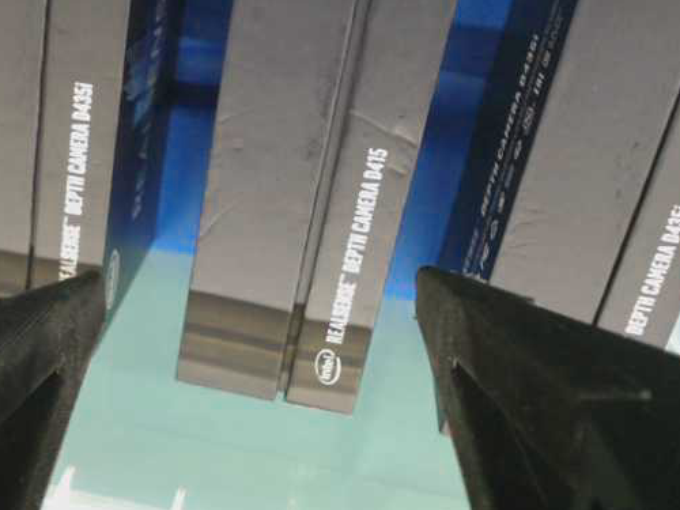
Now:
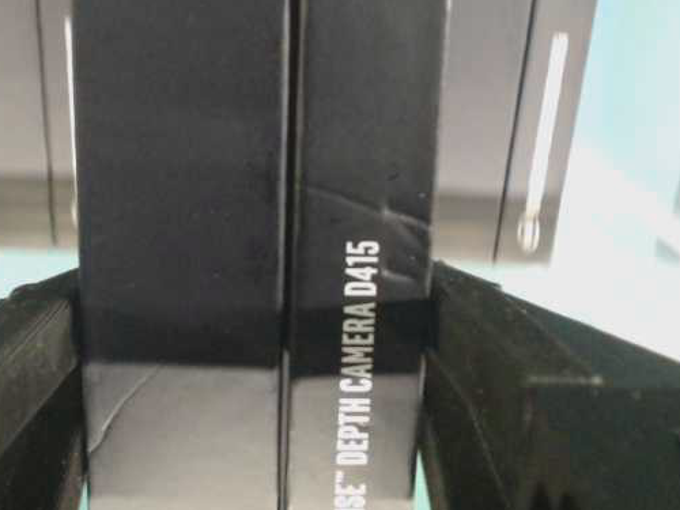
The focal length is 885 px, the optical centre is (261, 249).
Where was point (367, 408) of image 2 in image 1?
moved
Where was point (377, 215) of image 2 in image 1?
moved
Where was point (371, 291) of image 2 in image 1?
moved
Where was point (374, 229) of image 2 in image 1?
moved
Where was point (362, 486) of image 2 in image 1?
moved
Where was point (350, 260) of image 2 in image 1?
moved
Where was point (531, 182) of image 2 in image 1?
hidden
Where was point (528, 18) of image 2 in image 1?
[648, 182]
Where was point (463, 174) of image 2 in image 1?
hidden
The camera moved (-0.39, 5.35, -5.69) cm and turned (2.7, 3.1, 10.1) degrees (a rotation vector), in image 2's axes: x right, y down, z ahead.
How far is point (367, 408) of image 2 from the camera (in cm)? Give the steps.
Match in image 1: it moved, so can't triangulate
Depth by eye ≈ 13.3 cm
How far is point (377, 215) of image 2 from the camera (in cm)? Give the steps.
Match in image 1: it moved, so can't triangulate
Depth by eye ≈ 12.4 cm
